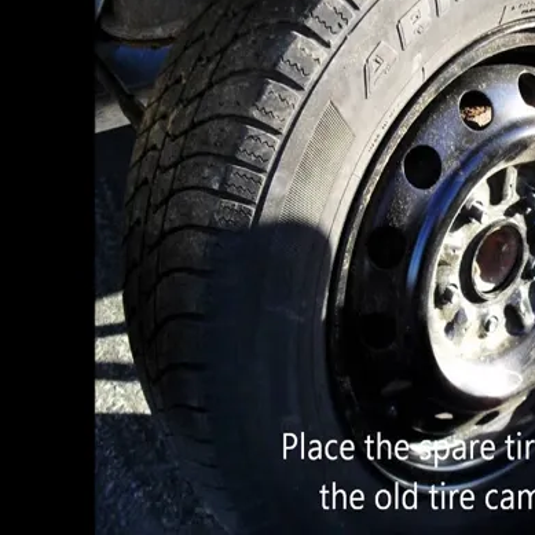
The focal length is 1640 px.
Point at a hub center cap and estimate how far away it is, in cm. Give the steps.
Location: (497, 259)
Edges: (482, 293), (513, 226)
Apparent size = sqrt((513 - 482)^2 + (293 - 226)^2) = 74 px
Physical size ≈ 6.4 cm
Depth = focal length * physical size / apparent size = 1640 * 6.4 / 74 = 141.8 cm
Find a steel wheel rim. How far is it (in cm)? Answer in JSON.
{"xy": [455, 209], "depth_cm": 133.3}
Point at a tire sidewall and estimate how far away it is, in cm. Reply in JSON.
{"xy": [361, 129], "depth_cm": 124.8}
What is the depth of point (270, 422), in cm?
127.4
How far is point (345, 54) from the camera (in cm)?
122.5
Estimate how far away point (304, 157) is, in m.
1.225
